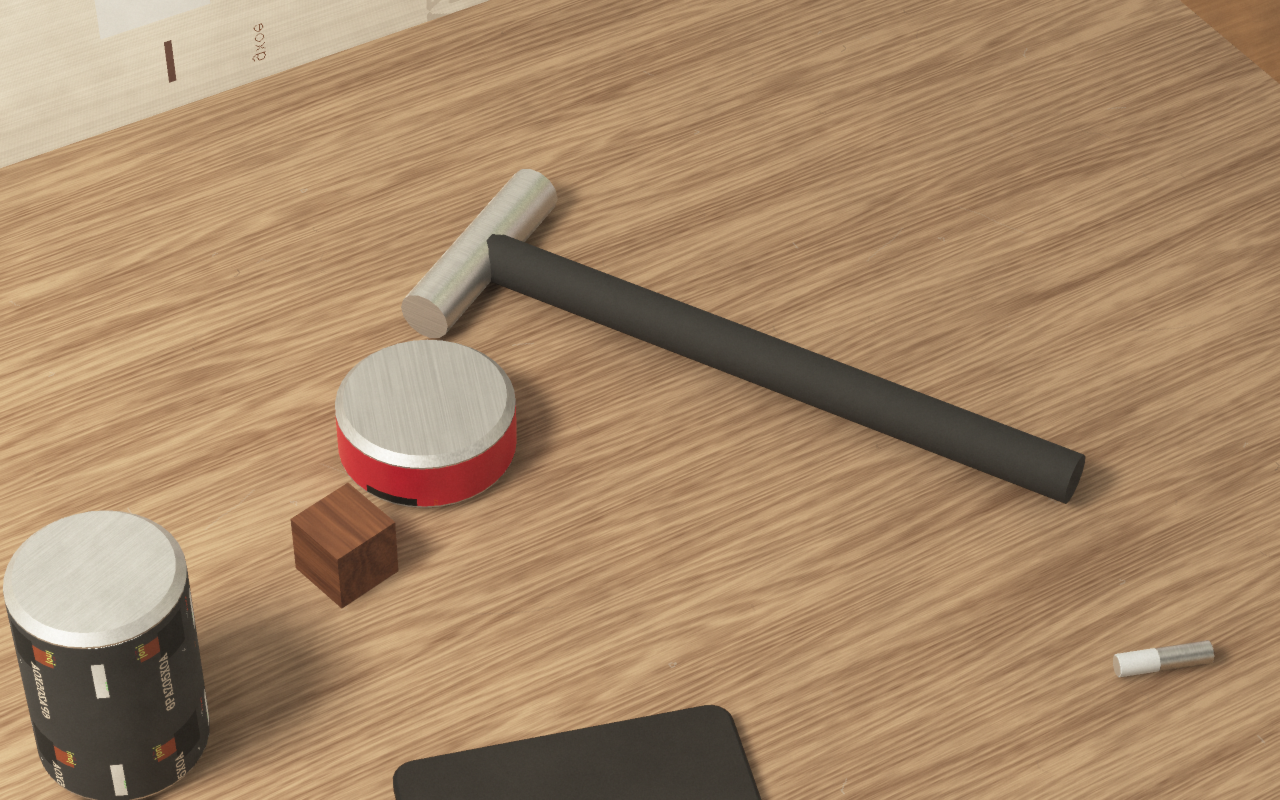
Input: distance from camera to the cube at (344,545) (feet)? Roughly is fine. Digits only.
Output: 4
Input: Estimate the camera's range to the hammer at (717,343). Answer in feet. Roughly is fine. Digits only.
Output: 4
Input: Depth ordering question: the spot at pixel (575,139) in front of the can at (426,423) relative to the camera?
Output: no
